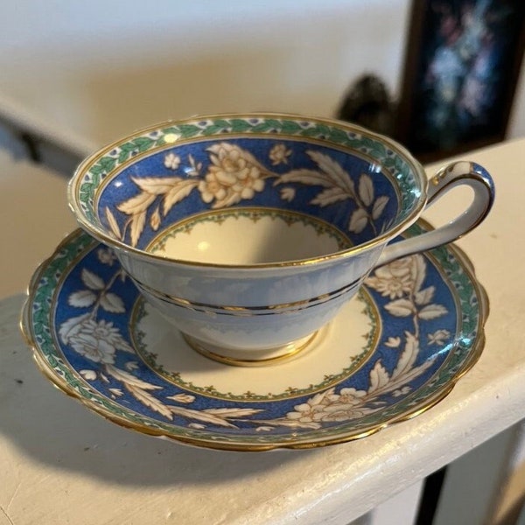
(1) Measure longest side of the saucer at (263,399).
(A) 21.1 cm
(B) 34.4 cm
(C) 56.2 cm
(D) 12.9 cm
Solution: (D)
(2) Which is further into the scene, the teacup foot at (254,354) or the teacup rim at (227,266)?
(A) the teacup foot
(B) the teacup rim
Solution: (A)
(3) How far does the teacup rim at (227,266) extend at its longest?
(A) 5.6 cm
(B) 9.9 cm
Solution: (B)
